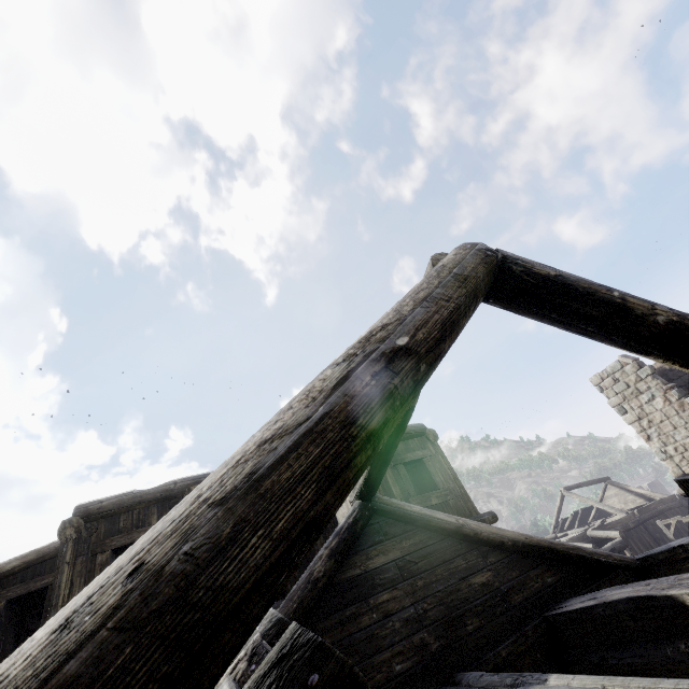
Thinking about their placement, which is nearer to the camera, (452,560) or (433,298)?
(433,298)

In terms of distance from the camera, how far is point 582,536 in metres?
23.1

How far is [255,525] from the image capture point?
978 millimetres

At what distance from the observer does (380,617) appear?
490cm

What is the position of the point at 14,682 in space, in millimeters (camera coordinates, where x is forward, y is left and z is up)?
(708, 678, -694)

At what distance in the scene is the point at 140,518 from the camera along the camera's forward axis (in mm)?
7117

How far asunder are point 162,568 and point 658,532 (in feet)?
114

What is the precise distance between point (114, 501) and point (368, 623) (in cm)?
563

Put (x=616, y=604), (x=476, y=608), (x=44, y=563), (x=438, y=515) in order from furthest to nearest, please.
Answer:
(x=44, y=563) > (x=438, y=515) > (x=476, y=608) > (x=616, y=604)

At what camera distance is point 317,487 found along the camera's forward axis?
1.12m

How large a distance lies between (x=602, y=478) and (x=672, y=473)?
21331mm

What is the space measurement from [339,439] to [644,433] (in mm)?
18792

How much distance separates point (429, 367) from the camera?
1.78 meters

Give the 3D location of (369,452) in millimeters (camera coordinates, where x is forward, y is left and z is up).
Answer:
(1370, -101, -430)

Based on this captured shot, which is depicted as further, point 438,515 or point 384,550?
point 438,515

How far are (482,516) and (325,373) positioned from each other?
9608mm

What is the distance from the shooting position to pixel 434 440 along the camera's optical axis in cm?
1038

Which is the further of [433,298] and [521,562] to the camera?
[521,562]

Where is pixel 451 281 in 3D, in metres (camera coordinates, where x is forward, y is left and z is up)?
(2.20, -0.68, 0.40)

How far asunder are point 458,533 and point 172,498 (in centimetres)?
592

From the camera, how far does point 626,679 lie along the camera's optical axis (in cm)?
250

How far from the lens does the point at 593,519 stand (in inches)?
1281

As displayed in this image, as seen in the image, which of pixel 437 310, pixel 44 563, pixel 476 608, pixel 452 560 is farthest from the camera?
pixel 44 563
